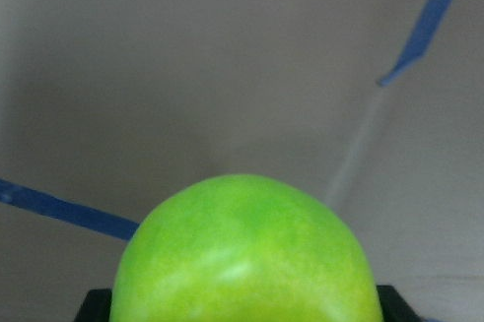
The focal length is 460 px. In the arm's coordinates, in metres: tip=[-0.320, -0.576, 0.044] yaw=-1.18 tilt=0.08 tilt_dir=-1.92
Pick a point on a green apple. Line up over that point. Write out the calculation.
Green apple: pixel (242, 277)
Going straight down, the gripper lands at: (238, 300)
Error right in the picture: about -0.002 m
Error up in the picture: about 0.022 m
Picture right, in the arm's axes = (cos(yaw), sin(yaw)) = (cos(-1.18), sin(-1.18)) = (0.381, -0.925)
Picture up, in the arm's axes = (-sin(yaw), cos(yaw)) = (0.925, 0.381)
Move = error right * picture right + error up * picture up = -0.002 * (0.381, -0.925) + 0.022 * (0.925, 0.381) = (0.020, 0.010) m
Goal = tip + move = (-0.320, -0.576) + (0.020, 0.010) = (-0.300, -0.566) m
Distance to move = sqrt(0.020^2 + 0.010^2) = 0.022 m
Lined up to begin with (within 0.02 m)? 0.022 >= 0.02, so no
